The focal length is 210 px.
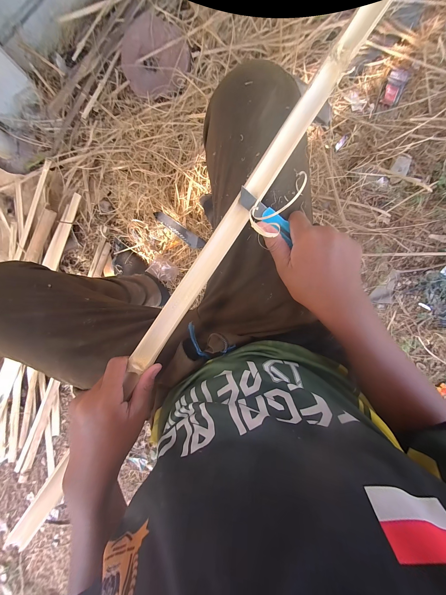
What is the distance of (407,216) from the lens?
61.2cm

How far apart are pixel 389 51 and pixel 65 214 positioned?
1152mm

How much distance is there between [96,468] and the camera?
9.43 inches

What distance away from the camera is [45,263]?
75.6cm

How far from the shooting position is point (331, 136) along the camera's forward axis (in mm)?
643

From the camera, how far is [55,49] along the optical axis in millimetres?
701

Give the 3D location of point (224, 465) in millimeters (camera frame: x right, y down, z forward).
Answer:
(2, 139, 175)

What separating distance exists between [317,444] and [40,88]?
3.969 ft

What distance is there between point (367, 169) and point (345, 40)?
20.04 inches

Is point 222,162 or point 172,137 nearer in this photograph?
point 222,162

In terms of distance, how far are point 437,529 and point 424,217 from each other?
0.754m

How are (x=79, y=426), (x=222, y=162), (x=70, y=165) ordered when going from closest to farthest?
(x=79, y=426)
(x=222, y=162)
(x=70, y=165)

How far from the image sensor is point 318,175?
669 millimetres

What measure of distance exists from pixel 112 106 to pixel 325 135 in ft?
2.290

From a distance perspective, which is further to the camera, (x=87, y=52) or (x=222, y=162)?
(x=87, y=52)

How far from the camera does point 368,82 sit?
2.081 ft

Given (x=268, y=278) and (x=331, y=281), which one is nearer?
(x=331, y=281)

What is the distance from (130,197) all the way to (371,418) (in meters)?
0.814

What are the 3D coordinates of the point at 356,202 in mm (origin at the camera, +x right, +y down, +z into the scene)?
(406, -288, 638)

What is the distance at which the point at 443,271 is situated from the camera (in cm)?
58.4

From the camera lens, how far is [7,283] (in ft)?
1.002

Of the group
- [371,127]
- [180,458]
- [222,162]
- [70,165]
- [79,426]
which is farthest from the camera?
[70,165]

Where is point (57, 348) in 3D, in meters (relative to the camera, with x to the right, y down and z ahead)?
(-0.242, 0.074, 0.307)
